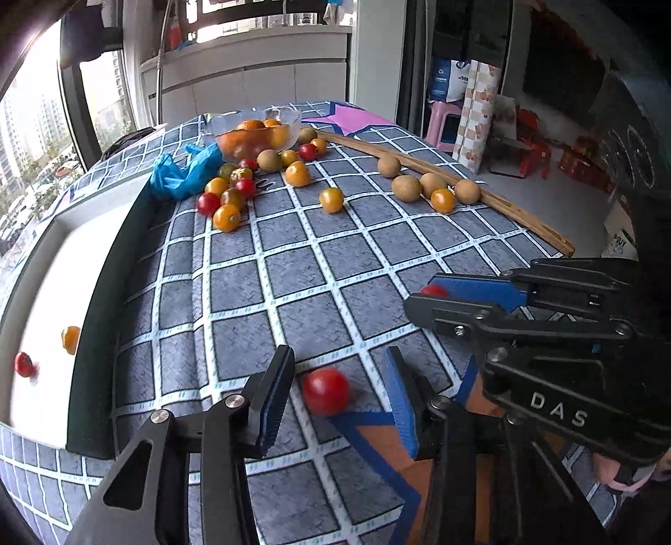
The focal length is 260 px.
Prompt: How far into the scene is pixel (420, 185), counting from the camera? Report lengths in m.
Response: The depth is 0.207 m.

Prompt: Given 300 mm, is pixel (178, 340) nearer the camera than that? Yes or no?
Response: Yes

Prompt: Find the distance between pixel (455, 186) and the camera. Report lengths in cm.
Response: The camera is 21.8 cm from pixel (455, 186).

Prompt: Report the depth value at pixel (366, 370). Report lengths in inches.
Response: That's 4.9 in.

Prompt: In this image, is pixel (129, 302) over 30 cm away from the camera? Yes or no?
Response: No

